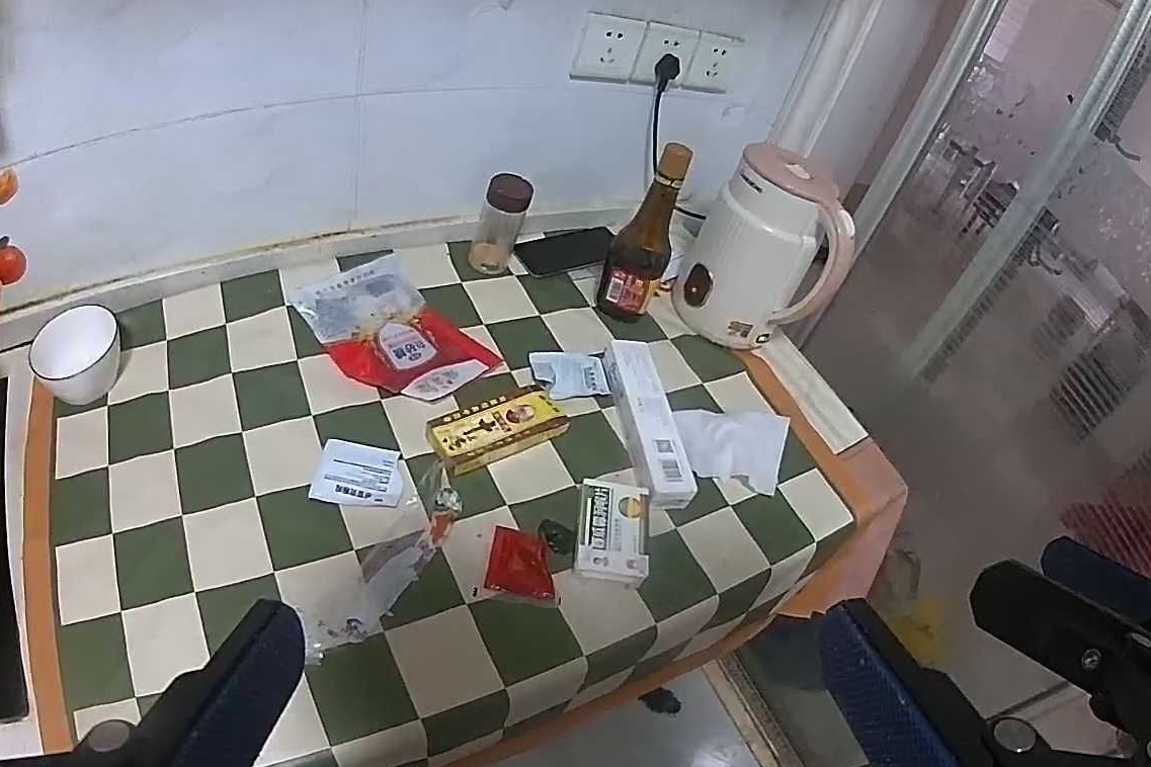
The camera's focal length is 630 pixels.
If a depth image from this camera shows near things brighter, would the small white packet at (356, 473) appear darker than the dark phone?
A: no
B: yes
A: no
Does `assert z(the small red packet at (521, 564)) >= z(the dark phone)` pass, with z the distance along the camera's optical axis?
A: yes
B: no
B: no
Filling the blank in 'the crumpled white tissue is to the ___ of the small red packet at (521, 564)', which word makes it false, left or right?
A: left
B: right
A: left
If the image were rotated a full 360 degrees, which side would the white bowl at (76, 351) be on, left or right?
A: left
B: right
A: left
If you ran np.flipud on the photo, which side would the white bowl at (76, 351) appear on, right or left?
A: right
B: left
B: left
To bring the white kettle horizontally closer to the dark phone, is moving it rightward in the image the wrong way?
A: yes
B: no
A: yes
